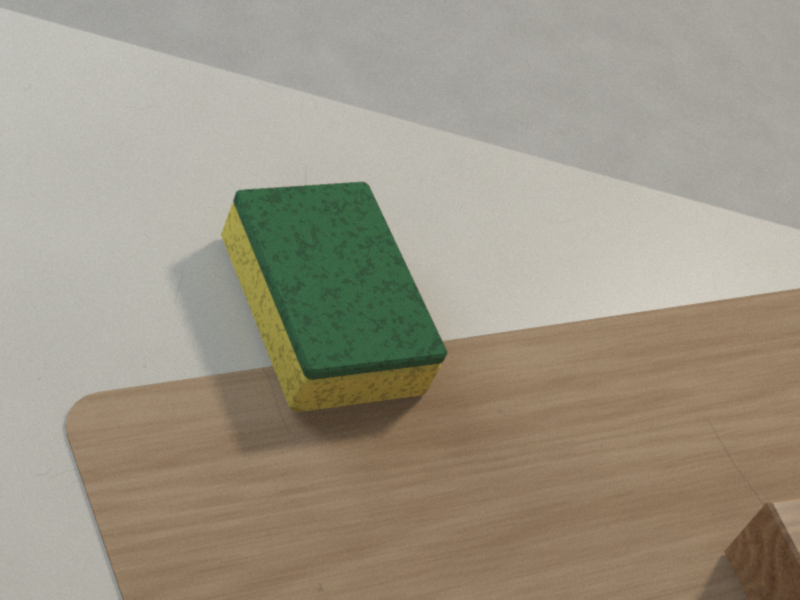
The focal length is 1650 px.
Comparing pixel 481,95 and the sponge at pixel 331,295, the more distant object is pixel 481,95.
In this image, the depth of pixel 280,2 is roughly 185.1 centimetres.
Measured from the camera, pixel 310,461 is 58.4 centimetres away.
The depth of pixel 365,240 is 62.5 centimetres.
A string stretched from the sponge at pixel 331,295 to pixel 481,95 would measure 128.2 centimetres.
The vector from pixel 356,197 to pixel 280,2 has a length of 125.4 centimetres.
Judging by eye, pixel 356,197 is 63.8 centimetres from the camera.
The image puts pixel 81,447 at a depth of 55.8 centimetres.
